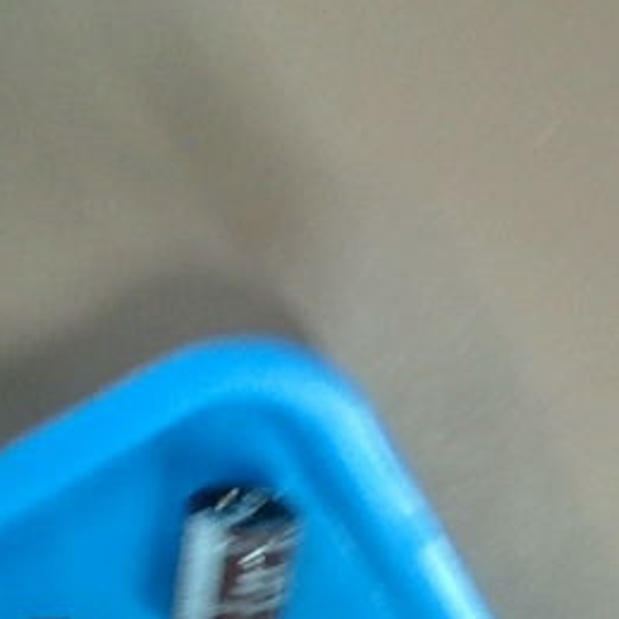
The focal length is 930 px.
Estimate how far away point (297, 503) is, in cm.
25.0
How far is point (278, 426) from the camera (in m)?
0.238
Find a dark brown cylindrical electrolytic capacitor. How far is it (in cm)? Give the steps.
Pixel: (242, 531)
Edge pixels: (178, 580), (286, 597)
Apparent span = √((286 - 178)² + (597 - 580)²) = 109 px
Actual span ≈ 2.8 cm
Distance = focal length · actual span / apparent span = 930 · 2.8 / 109 = 23.9 cm
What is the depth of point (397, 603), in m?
0.261
